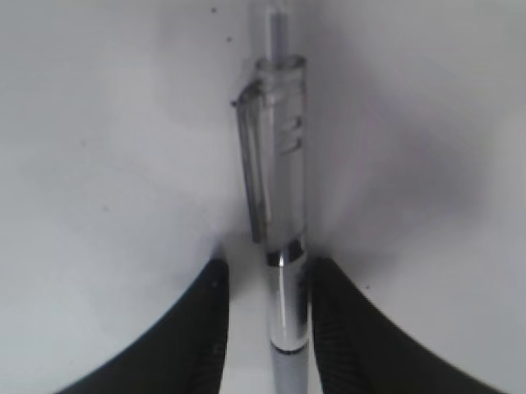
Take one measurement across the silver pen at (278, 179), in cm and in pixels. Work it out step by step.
Actual size: about 1.5 cm
Edge pixels: (244, 179), (304, 179)
Size in the image = 304 - 244 = 60 px
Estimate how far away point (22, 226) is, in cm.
10.9
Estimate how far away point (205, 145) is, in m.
0.097
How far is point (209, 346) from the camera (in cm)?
8.7
